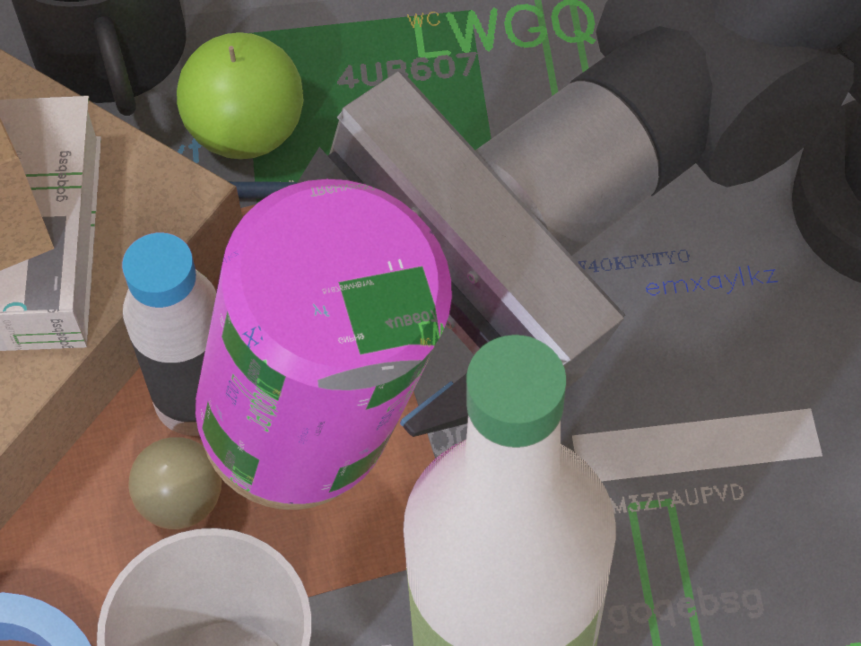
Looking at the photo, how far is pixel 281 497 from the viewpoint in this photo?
2.335ft

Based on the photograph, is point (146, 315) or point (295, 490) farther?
point (146, 315)

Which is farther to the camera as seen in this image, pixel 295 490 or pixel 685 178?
pixel 685 178

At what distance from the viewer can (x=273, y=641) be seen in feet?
2.65

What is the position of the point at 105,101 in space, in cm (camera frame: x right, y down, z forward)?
(-17.6, -12.0, 96.2)

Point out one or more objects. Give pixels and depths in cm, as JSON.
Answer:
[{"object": "mug", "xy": [104, 45], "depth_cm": 89.3}, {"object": "jar", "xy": [317, 340], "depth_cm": 60.4}]

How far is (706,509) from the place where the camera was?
2.753 feet

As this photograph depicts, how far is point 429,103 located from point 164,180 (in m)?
0.21

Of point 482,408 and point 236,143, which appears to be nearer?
point 482,408

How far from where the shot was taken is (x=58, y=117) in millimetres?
851

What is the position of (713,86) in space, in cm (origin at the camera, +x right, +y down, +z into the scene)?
(11.8, -9.8, 73.8)

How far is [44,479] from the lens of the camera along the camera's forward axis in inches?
33.59

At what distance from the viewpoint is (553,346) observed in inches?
26.51

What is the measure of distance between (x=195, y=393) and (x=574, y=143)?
0.23 meters

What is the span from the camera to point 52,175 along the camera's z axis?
2.737 feet

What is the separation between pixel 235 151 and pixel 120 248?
9.2 cm

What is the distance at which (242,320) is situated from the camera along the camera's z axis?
60.5 cm

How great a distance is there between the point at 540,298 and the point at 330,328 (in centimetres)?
10.6
